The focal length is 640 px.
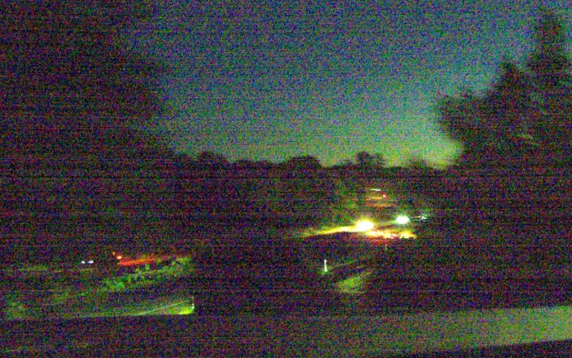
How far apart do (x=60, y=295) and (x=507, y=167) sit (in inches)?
483

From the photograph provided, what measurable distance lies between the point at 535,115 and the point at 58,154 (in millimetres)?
8571

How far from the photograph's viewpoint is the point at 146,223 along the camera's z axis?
58.5 ft

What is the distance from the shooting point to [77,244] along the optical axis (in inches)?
646

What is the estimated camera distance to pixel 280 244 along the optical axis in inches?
925

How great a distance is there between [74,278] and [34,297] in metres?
1.40

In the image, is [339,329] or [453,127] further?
[339,329]

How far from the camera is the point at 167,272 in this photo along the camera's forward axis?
181 ft

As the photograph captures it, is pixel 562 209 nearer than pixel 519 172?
Yes

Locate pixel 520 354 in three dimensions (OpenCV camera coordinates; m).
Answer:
(1.19, 0.86, 3.33)

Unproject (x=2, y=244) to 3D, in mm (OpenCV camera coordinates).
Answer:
(-5428, 1175, 11776)

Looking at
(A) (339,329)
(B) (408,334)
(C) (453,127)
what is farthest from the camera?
(B) (408,334)

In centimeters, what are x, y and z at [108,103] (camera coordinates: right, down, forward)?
(-319, -129, 1144)

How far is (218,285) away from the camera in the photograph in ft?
75.2

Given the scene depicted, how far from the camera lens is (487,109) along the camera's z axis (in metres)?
14.2

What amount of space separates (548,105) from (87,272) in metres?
12.7

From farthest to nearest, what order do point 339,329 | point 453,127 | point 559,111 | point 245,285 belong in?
1. point 245,285
2. point 339,329
3. point 453,127
4. point 559,111

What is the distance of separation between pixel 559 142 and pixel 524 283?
2427 mm

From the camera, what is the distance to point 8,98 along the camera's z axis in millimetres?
10129

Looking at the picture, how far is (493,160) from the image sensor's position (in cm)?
1258

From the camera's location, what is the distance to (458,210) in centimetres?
1214

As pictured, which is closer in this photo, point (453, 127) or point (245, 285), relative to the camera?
point (453, 127)

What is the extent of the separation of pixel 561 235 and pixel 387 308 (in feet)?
45.5
